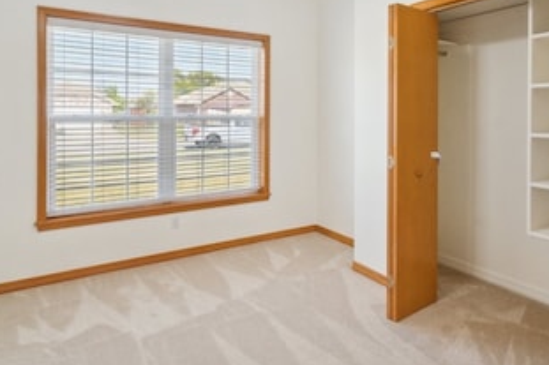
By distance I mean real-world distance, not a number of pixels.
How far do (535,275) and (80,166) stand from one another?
3768 mm

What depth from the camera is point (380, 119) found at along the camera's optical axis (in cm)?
334

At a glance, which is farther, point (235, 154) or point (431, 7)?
point (235, 154)

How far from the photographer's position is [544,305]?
2915 mm

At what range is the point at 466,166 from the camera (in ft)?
11.4

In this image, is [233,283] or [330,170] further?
[330,170]

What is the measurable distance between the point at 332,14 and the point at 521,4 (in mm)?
2056

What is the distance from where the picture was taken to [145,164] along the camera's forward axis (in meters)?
4.13

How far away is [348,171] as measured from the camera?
4407 millimetres

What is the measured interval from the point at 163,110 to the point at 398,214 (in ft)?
8.04

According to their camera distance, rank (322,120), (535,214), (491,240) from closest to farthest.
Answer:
1. (535,214)
2. (491,240)
3. (322,120)

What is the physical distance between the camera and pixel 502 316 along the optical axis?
2811 millimetres

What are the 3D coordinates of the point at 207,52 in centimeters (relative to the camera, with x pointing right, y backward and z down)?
(-64, -420, -134)

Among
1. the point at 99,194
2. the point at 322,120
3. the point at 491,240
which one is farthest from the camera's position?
the point at 322,120

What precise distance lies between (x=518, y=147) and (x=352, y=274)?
171 centimetres

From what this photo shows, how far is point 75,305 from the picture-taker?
11.0 ft

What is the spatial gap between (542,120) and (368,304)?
1.78 meters

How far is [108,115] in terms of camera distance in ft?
12.7

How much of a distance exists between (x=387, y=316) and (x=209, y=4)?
3.22 metres

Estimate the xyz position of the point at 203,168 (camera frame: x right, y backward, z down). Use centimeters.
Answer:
(-67, -441, -18)

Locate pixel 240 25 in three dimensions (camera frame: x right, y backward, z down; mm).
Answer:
(-318, -4246, -1644)

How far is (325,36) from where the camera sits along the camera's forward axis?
454 cm
